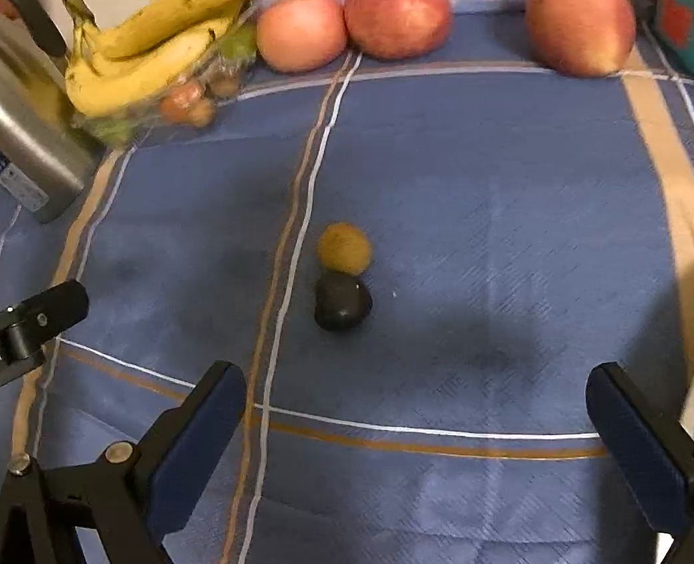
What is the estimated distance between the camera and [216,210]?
0.821 feet

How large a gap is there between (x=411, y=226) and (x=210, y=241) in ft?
0.406

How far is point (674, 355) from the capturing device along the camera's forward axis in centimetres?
13.1

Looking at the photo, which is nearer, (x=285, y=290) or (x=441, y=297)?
(x=441, y=297)

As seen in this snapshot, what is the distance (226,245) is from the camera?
235mm

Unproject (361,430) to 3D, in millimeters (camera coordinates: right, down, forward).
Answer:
(5, 64, 168)

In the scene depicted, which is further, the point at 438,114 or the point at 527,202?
the point at 438,114

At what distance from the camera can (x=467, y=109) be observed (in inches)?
8.68

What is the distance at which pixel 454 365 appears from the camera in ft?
0.546

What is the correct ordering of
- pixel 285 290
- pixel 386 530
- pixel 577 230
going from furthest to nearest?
pixel 285 290 → pixel 577 230 → pixel 386 530

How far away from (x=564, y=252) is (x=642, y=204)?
52 mm

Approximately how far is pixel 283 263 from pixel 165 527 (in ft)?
0.528

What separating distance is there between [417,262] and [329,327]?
51mm

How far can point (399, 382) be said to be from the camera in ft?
0.562

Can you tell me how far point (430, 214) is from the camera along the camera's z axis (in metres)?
0.199

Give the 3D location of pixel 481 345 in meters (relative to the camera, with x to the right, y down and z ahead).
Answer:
(0.057, 0.028, 0.165)

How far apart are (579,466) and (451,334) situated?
0.263 feet

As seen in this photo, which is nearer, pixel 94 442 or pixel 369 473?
pixel 369 473

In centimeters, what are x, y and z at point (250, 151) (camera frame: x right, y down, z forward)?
(-6.8, -8.7, 26.4)

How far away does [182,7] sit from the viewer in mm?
242

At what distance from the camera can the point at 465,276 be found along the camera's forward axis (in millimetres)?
180

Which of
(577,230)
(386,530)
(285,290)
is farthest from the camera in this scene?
(285,290)

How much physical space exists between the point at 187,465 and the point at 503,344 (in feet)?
0.432
